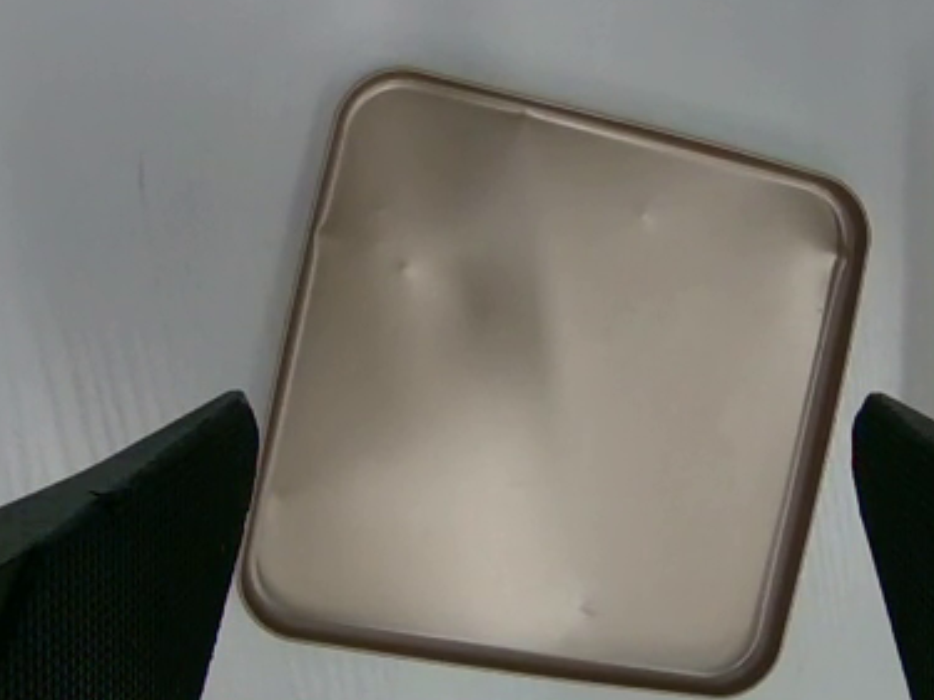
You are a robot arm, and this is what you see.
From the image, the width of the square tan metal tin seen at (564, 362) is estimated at 18.9 centimeters.
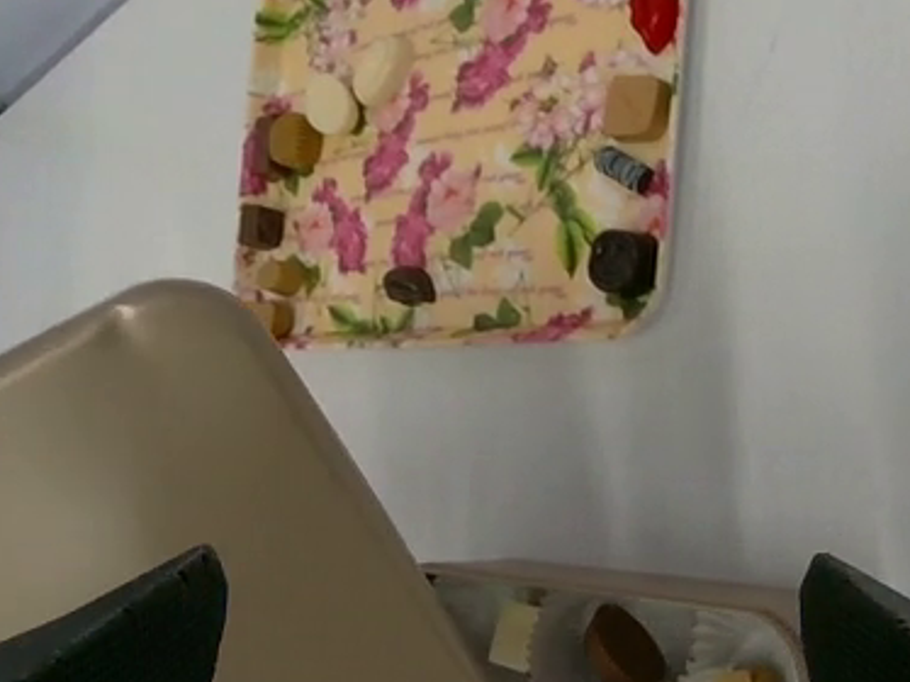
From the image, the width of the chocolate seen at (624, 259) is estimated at 2.7 centimeters.
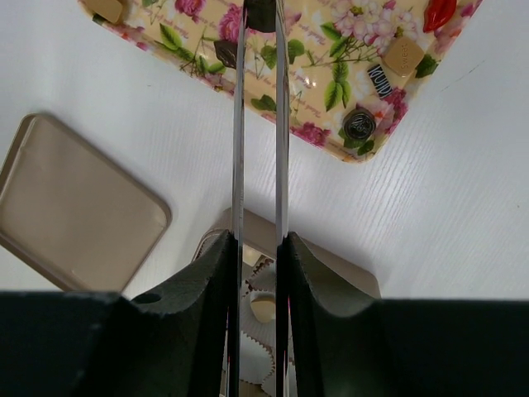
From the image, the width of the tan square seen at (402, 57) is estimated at 2.5 centimeters.
